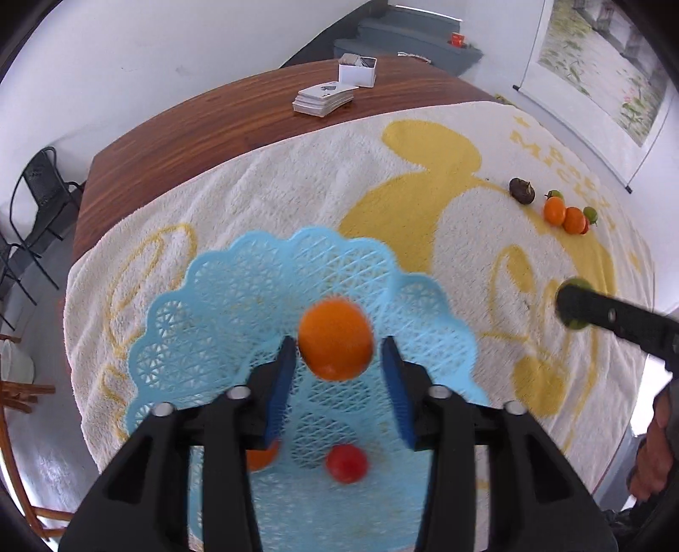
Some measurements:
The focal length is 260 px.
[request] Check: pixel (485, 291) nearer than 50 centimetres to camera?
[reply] Yes
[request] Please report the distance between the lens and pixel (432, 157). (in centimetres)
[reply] 30.2
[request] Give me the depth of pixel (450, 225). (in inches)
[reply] 9.7
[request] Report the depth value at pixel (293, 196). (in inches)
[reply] 10.0
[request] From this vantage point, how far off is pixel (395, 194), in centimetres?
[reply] 26.3
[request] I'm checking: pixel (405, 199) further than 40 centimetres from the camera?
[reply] No
